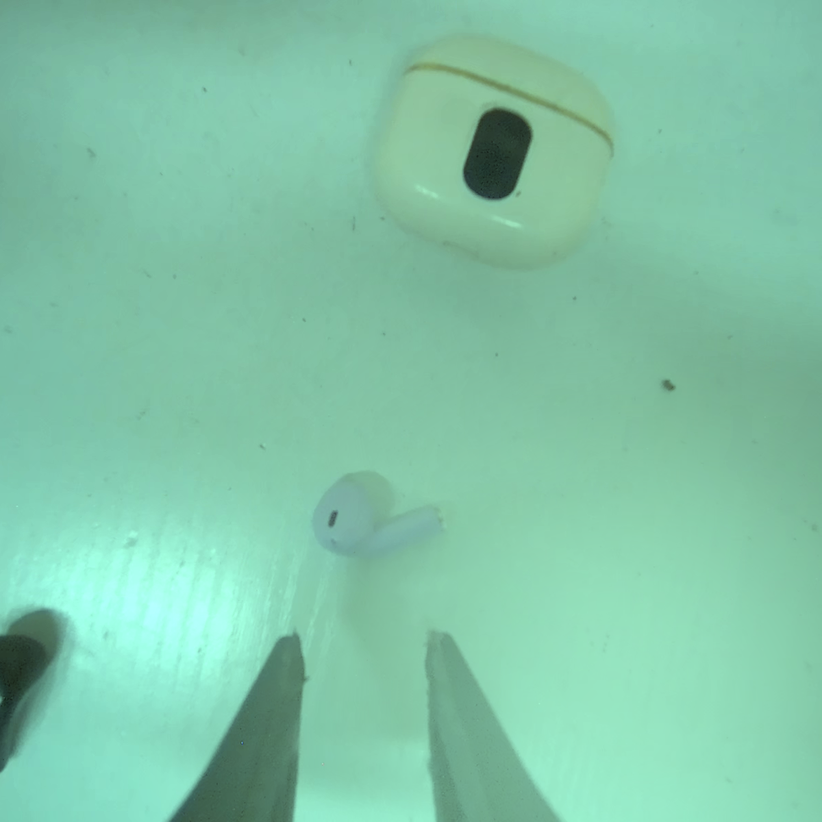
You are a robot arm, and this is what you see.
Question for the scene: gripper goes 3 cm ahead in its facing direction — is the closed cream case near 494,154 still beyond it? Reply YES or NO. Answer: YES
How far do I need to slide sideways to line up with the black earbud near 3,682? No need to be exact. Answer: Left: 8 cm
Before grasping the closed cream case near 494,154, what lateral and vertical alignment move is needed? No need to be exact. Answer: Right: 3 cm, up: 9 cm
